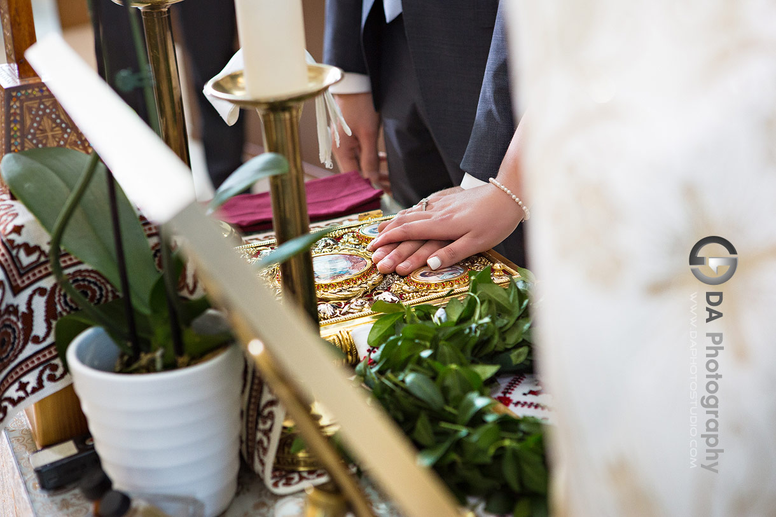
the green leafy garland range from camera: 901 mm
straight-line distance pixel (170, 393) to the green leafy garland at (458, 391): 238 mm
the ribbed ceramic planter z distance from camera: 828 mm
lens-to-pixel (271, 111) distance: 868 mm
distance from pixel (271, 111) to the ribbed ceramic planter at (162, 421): 258 mm
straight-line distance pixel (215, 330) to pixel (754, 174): 432 mm
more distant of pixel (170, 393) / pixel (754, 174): pixel (170, 393)
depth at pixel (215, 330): 857 mm
